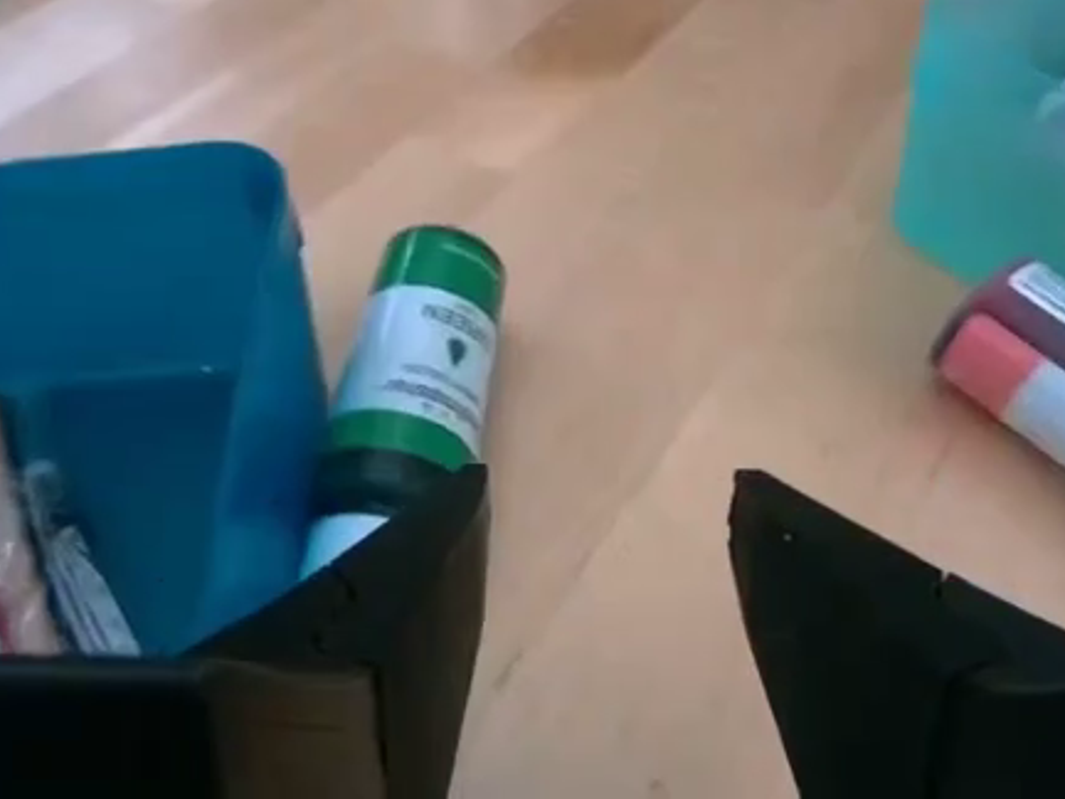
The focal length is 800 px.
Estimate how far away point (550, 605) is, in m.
0.180
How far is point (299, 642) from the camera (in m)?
0.060
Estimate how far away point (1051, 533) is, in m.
0.186
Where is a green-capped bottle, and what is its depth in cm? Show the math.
Pixel: (408, 417)
Endpoints: (338, 392), (482, 427)
Size in the image = sqrt((482 - 338)^2 + (427 - 392)^2) = 148 px
Real size ≈ 3.3 cm
Depth = focal length * real size / size in the image = 800 * 3.3 / 148 = 17.8 cm
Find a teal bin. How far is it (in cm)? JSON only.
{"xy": [1014, 193], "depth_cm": 20.6}
